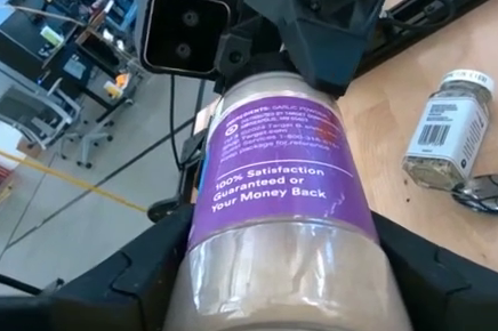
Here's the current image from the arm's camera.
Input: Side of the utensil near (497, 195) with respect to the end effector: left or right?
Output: Going by the photo, right.
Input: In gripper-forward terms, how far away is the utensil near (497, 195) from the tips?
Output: 16.2 cm or so.
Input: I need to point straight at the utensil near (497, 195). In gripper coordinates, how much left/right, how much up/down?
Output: Move the gripper 20.1 cm to the right and 7.7 cm down.
